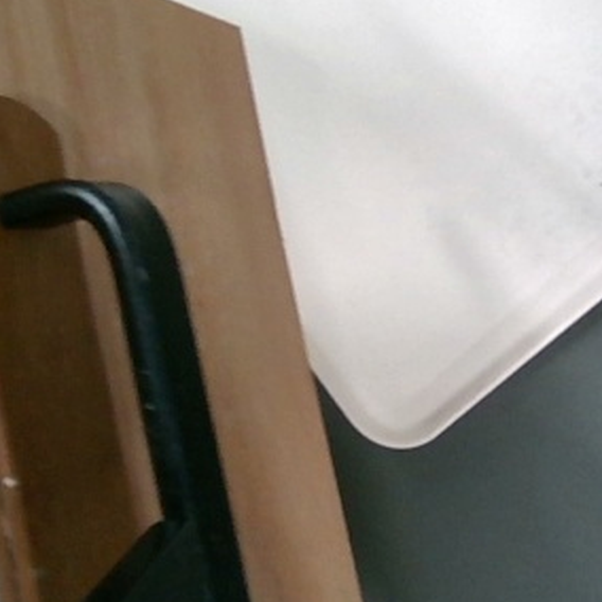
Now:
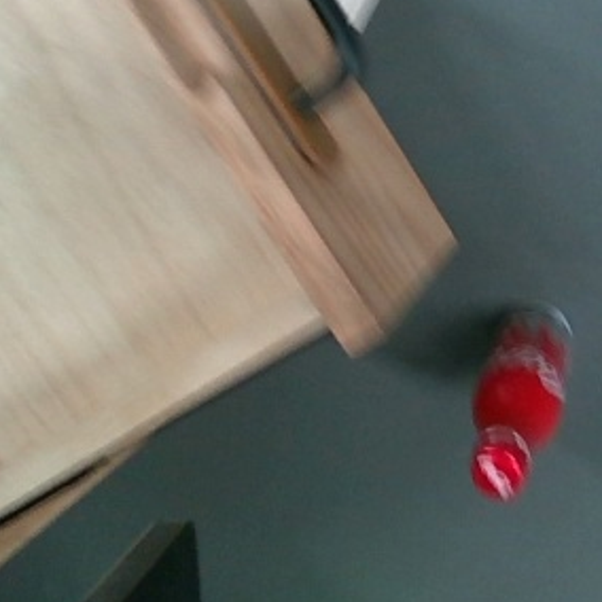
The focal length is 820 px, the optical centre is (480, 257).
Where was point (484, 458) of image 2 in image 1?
out of view
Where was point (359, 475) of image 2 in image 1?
out of view
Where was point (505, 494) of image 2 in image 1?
out of view
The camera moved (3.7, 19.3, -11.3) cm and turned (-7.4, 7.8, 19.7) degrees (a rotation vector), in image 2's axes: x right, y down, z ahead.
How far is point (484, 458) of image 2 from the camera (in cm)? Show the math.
In image 1: out of view, so can't triangulate
Depth ≈ 40.7 cm
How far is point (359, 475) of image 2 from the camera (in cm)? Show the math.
In image 1: out of view, so can't triangulate
Depth ≈ 63.6 cm
